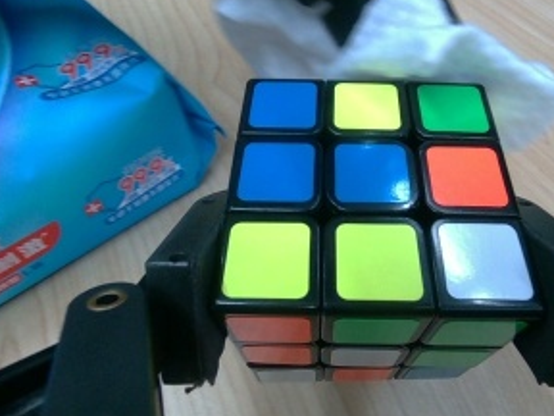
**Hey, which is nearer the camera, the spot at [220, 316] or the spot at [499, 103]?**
the spot at [220, 316]

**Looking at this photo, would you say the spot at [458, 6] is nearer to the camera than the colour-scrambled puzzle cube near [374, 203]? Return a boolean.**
false

